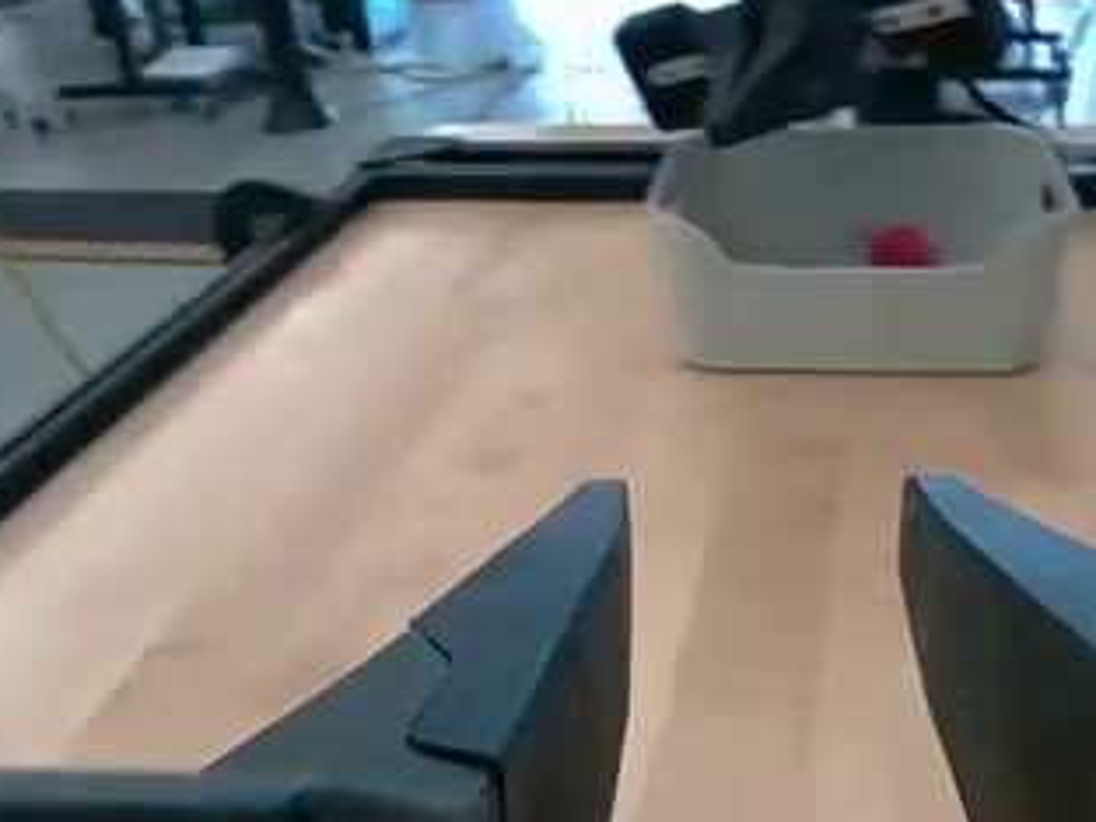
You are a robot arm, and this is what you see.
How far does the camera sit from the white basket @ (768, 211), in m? about 0.626 m
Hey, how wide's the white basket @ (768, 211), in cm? about 17.9 cm
